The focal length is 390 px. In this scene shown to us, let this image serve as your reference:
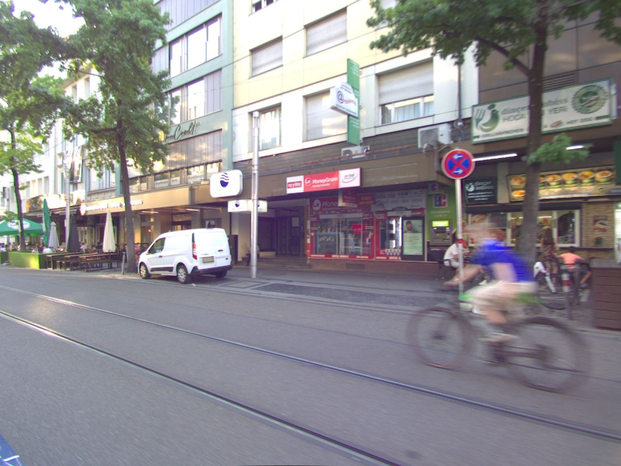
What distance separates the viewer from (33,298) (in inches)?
389

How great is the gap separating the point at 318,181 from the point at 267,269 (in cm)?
548

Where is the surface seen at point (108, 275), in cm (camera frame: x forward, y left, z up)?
(1681, 905, -184)

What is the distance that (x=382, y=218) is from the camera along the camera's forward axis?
47.4ft

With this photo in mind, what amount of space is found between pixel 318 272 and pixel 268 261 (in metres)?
3.61

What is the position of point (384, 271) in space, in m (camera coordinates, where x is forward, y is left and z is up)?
(14.38, -2.71, -1.36)

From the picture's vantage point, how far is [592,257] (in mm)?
11029

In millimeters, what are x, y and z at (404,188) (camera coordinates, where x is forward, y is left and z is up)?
(13821, -3284, 1498)

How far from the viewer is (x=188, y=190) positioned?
1725cm

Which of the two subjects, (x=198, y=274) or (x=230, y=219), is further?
(x=230, y=219)

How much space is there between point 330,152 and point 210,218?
8.05m

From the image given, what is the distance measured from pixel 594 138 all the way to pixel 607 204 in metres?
2.55

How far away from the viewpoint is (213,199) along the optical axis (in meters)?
16.5

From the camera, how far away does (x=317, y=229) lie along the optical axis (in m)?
16.2

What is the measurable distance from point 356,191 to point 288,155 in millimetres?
4640

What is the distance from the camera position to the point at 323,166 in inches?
522

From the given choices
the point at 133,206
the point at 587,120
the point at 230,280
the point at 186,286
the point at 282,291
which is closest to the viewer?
the point at 587,120

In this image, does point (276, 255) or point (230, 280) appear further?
point (276, 255)

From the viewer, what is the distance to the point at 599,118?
875cm

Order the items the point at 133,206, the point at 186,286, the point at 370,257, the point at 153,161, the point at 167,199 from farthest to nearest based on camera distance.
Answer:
the point at 133,206
the point at 167,199
the point at 153,161
the point at 370,257
the point at 186,286

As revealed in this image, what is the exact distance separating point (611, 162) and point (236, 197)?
39.2 feet

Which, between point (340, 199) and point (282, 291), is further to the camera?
point (340, 199)

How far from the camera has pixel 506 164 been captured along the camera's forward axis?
1178 cm
